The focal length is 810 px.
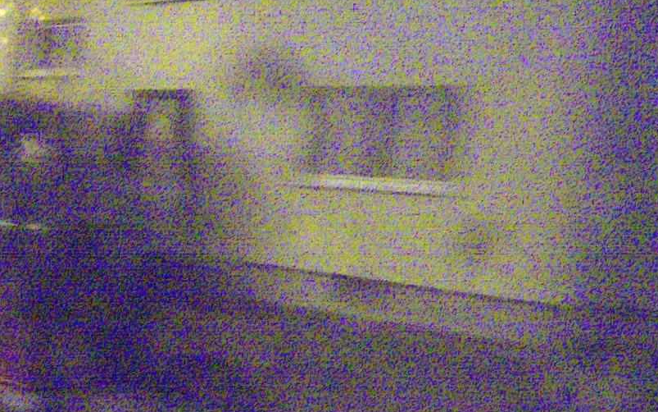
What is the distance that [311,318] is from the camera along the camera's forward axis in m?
10.3

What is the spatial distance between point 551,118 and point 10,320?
859 cm

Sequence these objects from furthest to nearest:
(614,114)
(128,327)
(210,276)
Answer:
(614,114), (210,276), (128,327)

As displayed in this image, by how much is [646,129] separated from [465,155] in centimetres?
314

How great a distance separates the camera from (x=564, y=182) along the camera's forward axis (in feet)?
32.3

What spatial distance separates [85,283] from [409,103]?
31.2ft

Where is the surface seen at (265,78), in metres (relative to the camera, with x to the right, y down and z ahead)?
(-0.97, -1.83, 12.21)

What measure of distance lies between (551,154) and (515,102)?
0.78 m

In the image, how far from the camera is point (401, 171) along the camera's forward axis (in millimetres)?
11538

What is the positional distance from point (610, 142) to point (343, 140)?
3.59 m

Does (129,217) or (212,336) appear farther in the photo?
(129,217)

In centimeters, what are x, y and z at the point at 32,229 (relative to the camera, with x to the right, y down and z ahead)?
(-88, 7, 234)

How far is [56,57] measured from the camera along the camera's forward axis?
54.1ft

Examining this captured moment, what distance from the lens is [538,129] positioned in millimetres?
10082

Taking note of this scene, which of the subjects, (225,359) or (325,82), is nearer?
(225,359)

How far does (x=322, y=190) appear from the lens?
11.6m

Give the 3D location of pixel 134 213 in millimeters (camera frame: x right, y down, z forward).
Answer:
(-849, 33, 3466)

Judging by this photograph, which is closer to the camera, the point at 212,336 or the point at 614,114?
the point at 212,336

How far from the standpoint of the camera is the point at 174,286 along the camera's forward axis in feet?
10.1

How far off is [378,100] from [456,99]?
1201mm

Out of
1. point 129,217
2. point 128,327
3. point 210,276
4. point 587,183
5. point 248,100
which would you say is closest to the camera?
point 128,327

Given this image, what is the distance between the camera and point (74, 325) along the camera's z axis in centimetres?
253

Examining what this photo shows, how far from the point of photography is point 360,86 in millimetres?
11627
